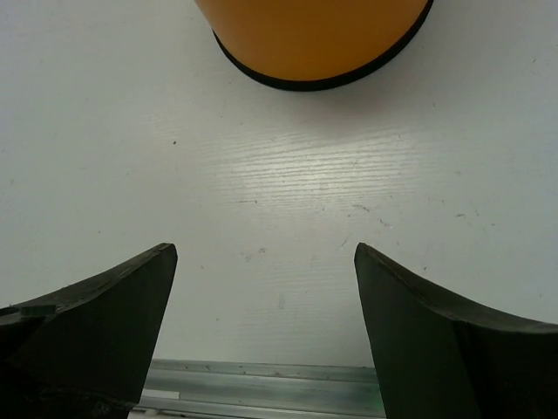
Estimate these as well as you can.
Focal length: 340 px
Query: How long would a straight line from the surface at column 63, row 209 to the surface at column 267, row 378 be? Answer in centimetres. A rough figure will do. Tell me briefly.
Result: 30 cm
Query: Which is farther from the spot the photo was taken from, the surface at column 64, row 259 or the surface at column 418, row 203? Answer in a sentence.
Result: The surface at column 64, row 259 is the farther one.
Query: How far off is the surface at column 271, row 382 from whoever took this picture? Answer in centimetres. A rough figure will do. Tell me briefly.
Result: Somewhere near 32 cm.
Query: Which of the surface at column 38, row 347 or the surface at column 267, row 378 is the shorter distance from the camera? Answer in a sentence.
Result: The surface at column 38, row 347 is closer.
Query: How far is the surface at column 63, row 209 from me, looking through this camera? Answer in centimetres. A rough figure will do. Answer in a sentence.
Result: It's roughly 39 cm from the lens.
Query: Give the depth of the surface at column 473, row 289 relative to the camera. Answer in centimetres. A rough figure will do. Answer in a sentence.
Result: The camera is 29 cm from the surface at column 473, row 289.
